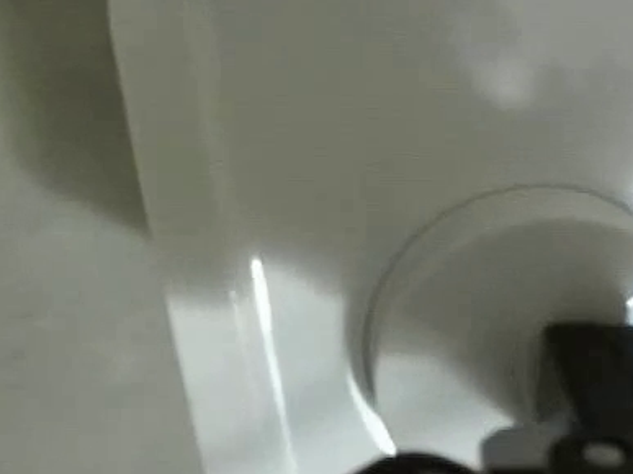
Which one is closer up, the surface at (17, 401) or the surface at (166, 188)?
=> surface at (166, 188)
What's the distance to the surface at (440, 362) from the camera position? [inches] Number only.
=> 6.8
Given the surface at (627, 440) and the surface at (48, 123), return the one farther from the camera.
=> surface at (48, 123)
